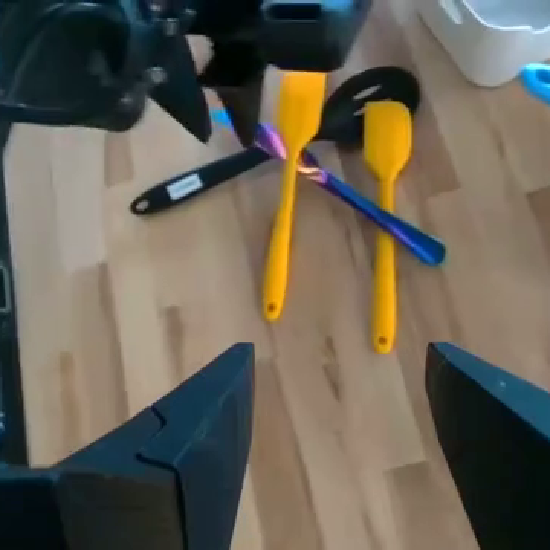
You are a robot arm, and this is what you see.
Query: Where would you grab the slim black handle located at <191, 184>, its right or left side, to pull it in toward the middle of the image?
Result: right
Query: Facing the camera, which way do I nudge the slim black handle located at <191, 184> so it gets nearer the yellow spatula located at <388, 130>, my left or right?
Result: left
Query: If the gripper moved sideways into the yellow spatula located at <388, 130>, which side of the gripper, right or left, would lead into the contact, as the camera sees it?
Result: right
